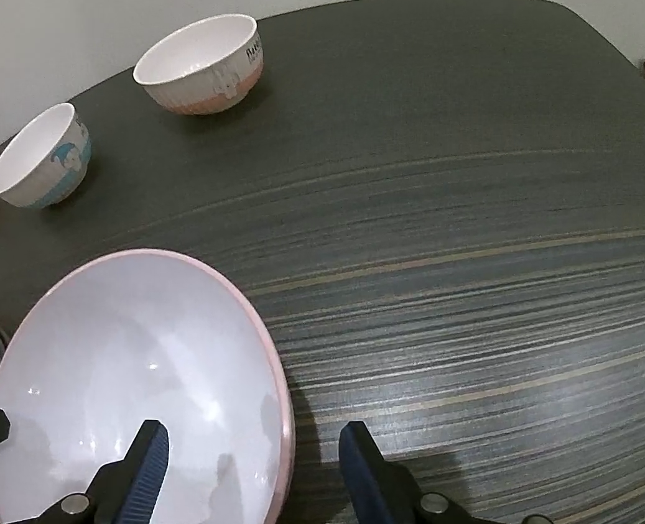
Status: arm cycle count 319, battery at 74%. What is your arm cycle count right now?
My arm cycle count is 319.
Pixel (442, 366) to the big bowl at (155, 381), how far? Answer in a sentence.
A straight line from pixel (442, 366) to the big bowl at (155, 381) would be 0.138 metres long.
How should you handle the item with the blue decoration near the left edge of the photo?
Grip it gently by the rim and keep it steady, since it could chip or break if dropped.
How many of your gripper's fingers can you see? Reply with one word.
Two
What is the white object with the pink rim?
It is a bowl with a shiny white inside.
